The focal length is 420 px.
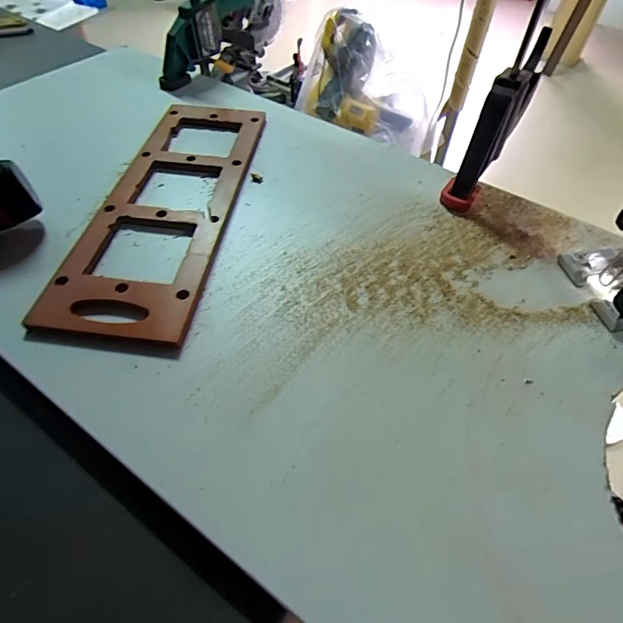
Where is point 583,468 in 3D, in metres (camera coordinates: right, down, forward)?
(0.162, 0.094, 0.252)

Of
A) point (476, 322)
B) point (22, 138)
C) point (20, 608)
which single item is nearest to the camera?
point (20, 608)

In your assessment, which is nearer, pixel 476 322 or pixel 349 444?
pixel 349 444

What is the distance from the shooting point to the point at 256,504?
234mm

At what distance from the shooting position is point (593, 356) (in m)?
0.30

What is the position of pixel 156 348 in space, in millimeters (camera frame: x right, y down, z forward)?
(-105, 25, 287)

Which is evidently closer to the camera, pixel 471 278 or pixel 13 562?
pixel 13 562

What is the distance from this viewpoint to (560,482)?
0.809ft

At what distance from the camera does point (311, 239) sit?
0.36 m

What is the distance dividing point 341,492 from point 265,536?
47 mm

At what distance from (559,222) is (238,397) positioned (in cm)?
33.0

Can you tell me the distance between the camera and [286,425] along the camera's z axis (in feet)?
0.86

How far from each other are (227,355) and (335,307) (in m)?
0.09

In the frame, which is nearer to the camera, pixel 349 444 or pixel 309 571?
pixel 309 571

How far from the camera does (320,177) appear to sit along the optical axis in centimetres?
42.0

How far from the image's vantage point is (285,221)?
1.246 ft

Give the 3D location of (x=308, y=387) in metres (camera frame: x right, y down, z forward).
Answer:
(-0.002, 0.050, 0.278)

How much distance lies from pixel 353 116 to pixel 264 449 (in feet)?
4.84

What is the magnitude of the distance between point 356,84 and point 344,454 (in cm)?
152.9

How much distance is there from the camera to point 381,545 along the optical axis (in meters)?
0.22

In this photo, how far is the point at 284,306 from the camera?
12.56 inches

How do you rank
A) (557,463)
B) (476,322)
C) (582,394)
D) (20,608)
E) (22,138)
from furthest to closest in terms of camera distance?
(22,138), (476,322), (582,394), (557,463), (20,608)

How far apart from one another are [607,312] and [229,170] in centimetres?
34.5
